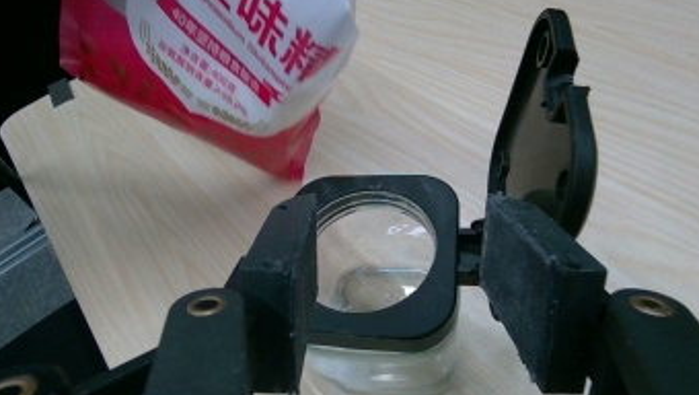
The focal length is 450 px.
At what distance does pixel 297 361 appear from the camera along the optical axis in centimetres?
7.7

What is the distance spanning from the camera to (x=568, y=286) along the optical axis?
2.70 inches

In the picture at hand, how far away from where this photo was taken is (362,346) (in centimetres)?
16.1

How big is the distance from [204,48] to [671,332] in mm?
197

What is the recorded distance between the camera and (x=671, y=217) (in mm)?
244

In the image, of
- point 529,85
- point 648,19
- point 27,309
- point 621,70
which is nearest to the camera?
point 529,85

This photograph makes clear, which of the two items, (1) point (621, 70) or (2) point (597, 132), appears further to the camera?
(1) point (621, 70)

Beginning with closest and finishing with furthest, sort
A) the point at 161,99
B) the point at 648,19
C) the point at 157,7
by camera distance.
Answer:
1. the point at 157,7
2. the point at 161,99
3. the point at 648,19

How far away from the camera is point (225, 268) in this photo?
28.7 centimetres

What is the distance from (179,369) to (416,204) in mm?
139

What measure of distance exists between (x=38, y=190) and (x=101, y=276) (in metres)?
0.130

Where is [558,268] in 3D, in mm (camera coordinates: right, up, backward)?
(33, -11, -69)

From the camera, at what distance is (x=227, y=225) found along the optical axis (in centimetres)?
30.9

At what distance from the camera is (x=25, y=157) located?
41.0 centimetres

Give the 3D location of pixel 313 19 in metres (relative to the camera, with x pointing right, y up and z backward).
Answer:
(-0.014, 0.070, -0.177)

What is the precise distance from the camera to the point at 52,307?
108.1cm

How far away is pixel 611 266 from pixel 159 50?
0.252 meters

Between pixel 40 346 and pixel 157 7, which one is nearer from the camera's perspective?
pixel 157 7

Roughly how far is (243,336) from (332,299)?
0.196 m

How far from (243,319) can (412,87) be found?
1.046ft

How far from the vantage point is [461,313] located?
236mm

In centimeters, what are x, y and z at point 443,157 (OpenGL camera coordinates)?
(6.5, 2.8, -30.7)
